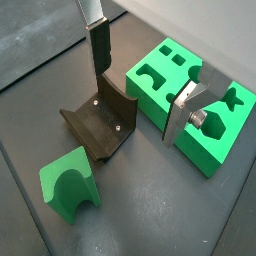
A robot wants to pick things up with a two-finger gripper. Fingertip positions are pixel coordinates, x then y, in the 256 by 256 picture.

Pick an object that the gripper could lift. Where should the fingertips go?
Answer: [[39, 200], [101, 167]]

